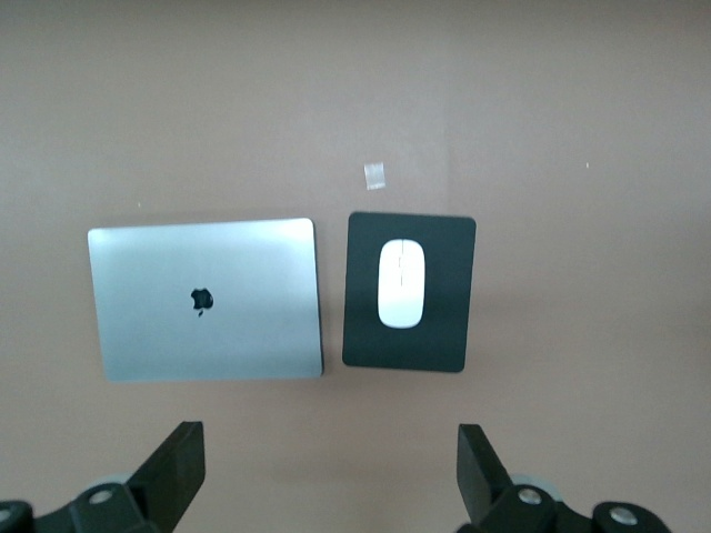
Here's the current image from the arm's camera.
1. Please tell me the depth of the spot at column 529, row 403 as seen from the camera. In centimeters, please. A rough figure will do.
The camera is 58 cm from the spot at column 529, row 403.
2. Please tell me the depth of the spot at column 593, row 261 as seen from the camera. In centimeters, please. A rough figure will do.
The camera is 55 cm from the spot at column 593, row 261.
3. Please tell me the depth of the spot at column 9, row 265 as seen from the camera. In centimeters, please. A rough figure will do.
The camera is 59 cm from the spot at column 9, row 265.
4. Please tell me the depth of the spot at column 297, row 69 as seen from the camera. In centimeters, please. A rough figure will do.
The camera is 54 cm from the spot at column 297, row 69.
5. Please tell me the depth of the spot at column 182, row 197 as seen from the camera. In centimeters, please. A rough figure will do.
The camera is 57 cm from the spot at column 182, row 197.
6. Please tell me the depth of the spot at column 209, row 263 as seen from the camera. In centimeters, please. A rough figure will do.
The camera is 57 cm from the spot at column 209, row 263.
